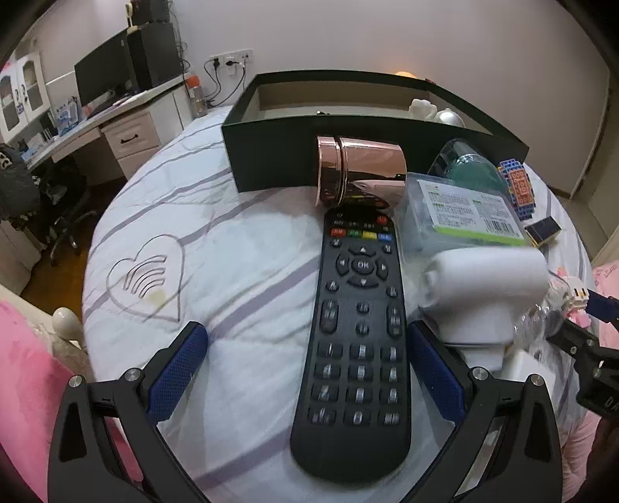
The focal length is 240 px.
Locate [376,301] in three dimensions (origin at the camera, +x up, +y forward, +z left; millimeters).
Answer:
(-21, 102, -33)

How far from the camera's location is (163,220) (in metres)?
0.16

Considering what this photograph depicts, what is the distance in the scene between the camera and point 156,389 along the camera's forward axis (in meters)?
0.06

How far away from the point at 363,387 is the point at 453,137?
177 millimetres

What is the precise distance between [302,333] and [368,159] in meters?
0.10

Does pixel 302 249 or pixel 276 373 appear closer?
pixel 276 373

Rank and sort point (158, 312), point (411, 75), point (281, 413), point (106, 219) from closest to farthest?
point (281, 413), point (158, 312), point (106, 219), point (411, 75)

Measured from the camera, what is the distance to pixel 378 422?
0.07 meters

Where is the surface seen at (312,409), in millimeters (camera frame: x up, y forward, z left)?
(-55, 72, -3)

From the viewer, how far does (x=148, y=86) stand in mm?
751

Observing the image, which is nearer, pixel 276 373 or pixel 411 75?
pixel 276 373

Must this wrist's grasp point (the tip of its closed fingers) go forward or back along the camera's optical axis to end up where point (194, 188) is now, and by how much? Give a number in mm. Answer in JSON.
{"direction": "forward", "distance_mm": 49}

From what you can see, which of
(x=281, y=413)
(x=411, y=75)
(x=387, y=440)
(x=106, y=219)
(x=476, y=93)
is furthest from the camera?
(x=476, y=93)

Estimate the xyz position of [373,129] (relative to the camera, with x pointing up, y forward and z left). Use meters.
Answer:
(0.083, 0.138, -0.046)

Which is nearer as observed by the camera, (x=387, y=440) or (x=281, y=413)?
(x=387, y=440)

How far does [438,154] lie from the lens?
150mm

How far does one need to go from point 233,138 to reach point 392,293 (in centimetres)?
13.3

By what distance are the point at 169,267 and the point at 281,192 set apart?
9.4 centimetres

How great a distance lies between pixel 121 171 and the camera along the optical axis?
4.789 feet

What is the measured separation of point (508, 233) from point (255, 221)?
161 mm

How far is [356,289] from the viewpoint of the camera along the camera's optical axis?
10.8 centimetres

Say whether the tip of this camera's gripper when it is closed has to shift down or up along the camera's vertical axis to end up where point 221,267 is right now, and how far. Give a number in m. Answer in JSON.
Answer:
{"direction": "up", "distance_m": 0.028}

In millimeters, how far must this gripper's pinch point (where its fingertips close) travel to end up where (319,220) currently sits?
60

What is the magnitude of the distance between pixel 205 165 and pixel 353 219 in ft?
0.51

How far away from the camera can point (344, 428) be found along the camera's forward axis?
67 mm

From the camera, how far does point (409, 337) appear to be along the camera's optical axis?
0.318ft

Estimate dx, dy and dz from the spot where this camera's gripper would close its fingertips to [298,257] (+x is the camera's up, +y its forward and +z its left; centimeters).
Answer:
(3.3, 0.2, 0.3)
